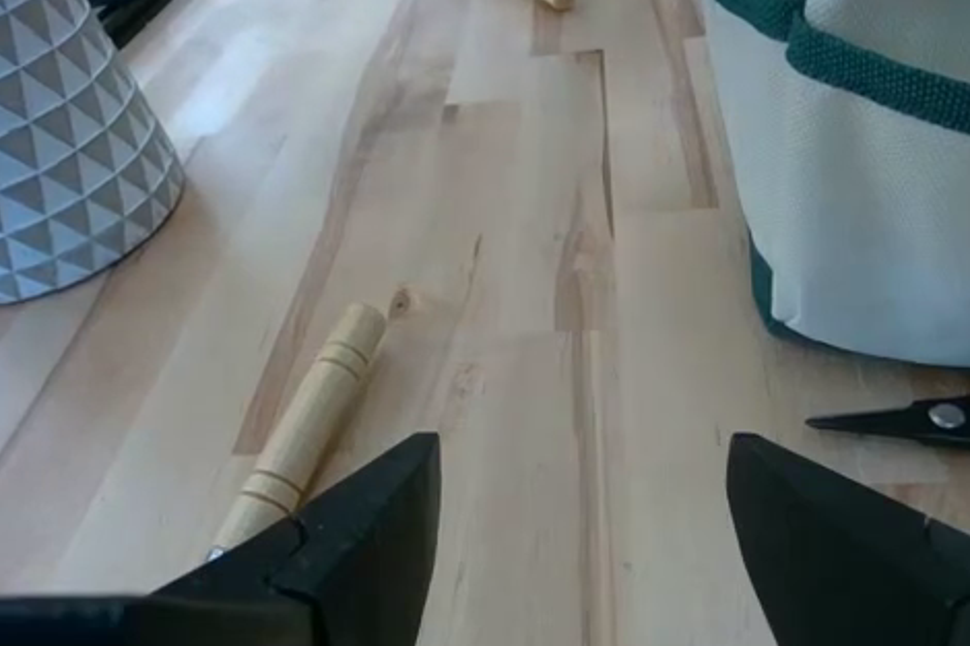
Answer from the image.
Is the wooden handle located at (x=275, y=490) sitting left or right of the fingertips? Format: JSON
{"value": "left"}
With 44 mm more along my pointing direction, would I still be short of the wooden handle located at (x=275, y=490)? Format: JSON
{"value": true}
sideways + vertical offset from gripper axis to the white patterned plant pot located at (x=21, y=176)
Give it in mm. Format: JSON Count left and down as positive.
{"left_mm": 215, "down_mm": -28}
How far must I push the gripper forward so the fingertips line up with the white patterned plant pot located at (x=21, y=176), in mm? Format: JSON
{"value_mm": 177}
